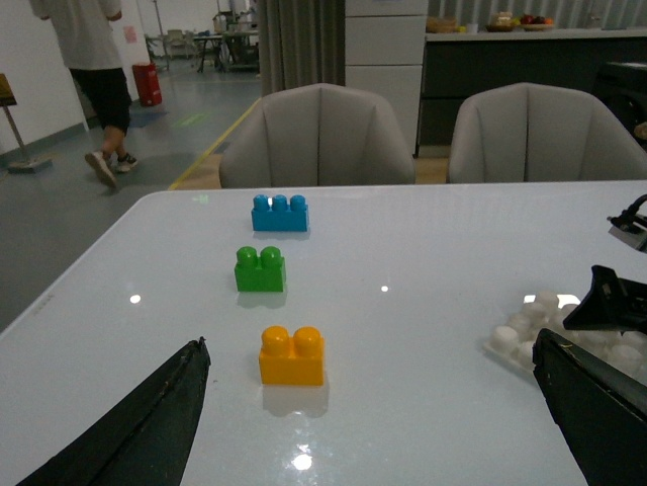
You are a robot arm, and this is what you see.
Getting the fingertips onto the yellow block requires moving 4 centimetres to the left, 22 centimetres down and 21 centimetres forward.
